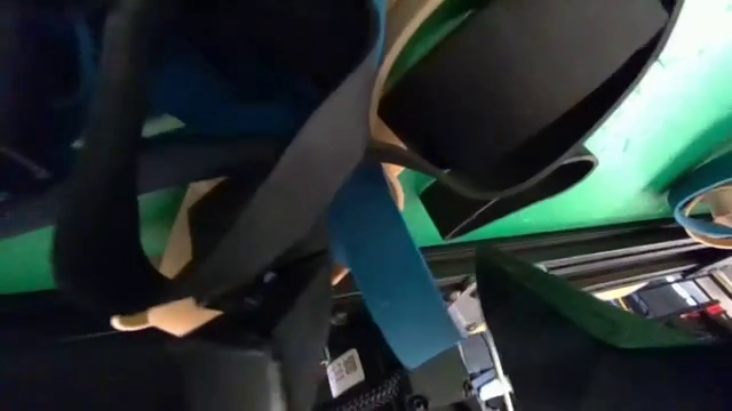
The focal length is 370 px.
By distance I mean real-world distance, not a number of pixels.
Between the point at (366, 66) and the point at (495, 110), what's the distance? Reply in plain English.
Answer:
Approximately 3.0 cm.
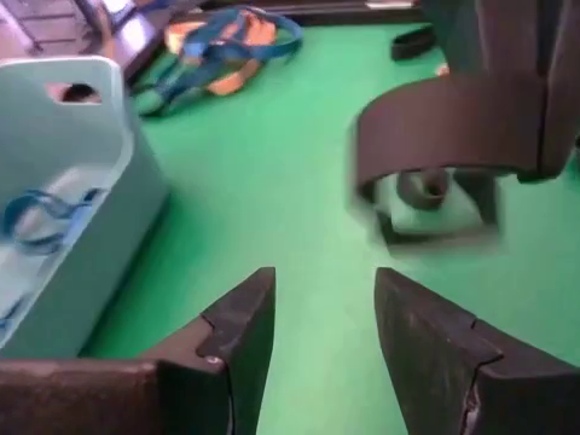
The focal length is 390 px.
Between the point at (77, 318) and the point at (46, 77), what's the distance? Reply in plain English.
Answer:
Approximately 21.4 cm.
